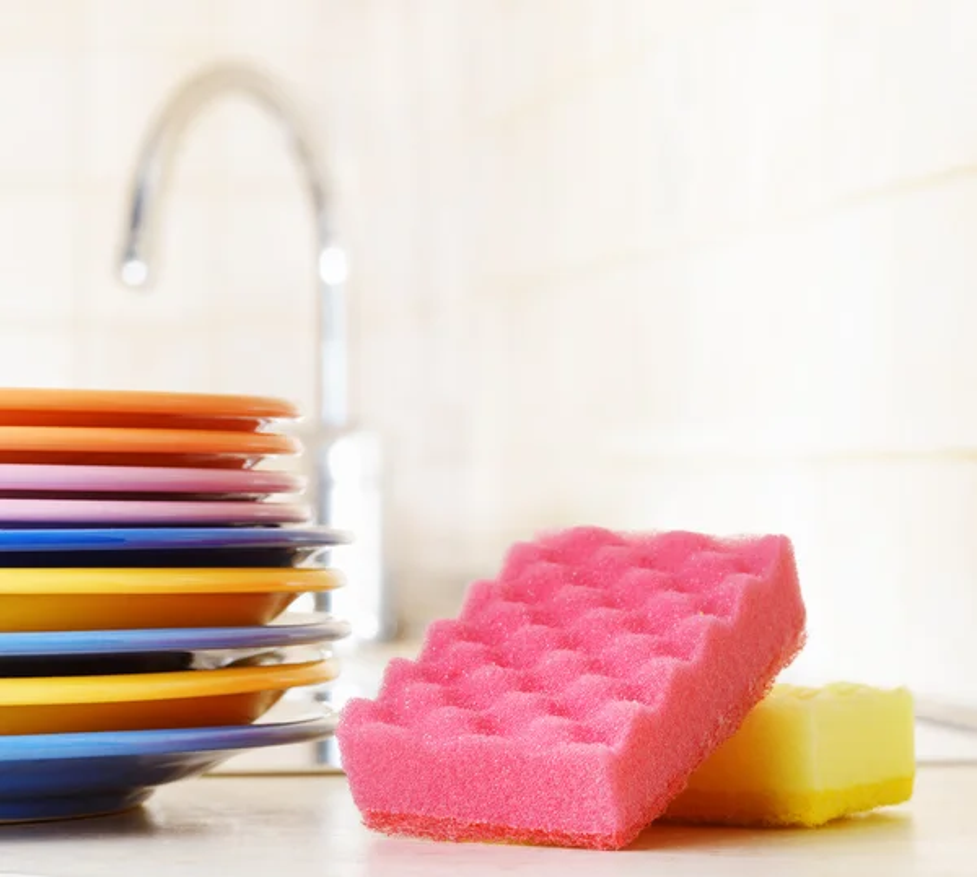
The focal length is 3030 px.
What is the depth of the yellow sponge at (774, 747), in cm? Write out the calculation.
Opposite edges: (676, 796), (911, 794)
Real size ≈ 5.9 cm
Apparent size = sqrt((911 - 676)^2 + (796 - 794)^2) = 235 px
Distance from the camera = focal length * real size / apparent size = 3030 * 5.9 / 235 = 76.1 cm
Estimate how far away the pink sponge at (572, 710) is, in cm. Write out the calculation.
Opposite edges: (352, 701), (760, 701)
Real size ≈ 9.9 cm
Apparent size = 760 - 352 = 408 px
Distance from the camera = focal length * real size / apparent size = 3030 * 9.9 / 408 = 73.5 cm
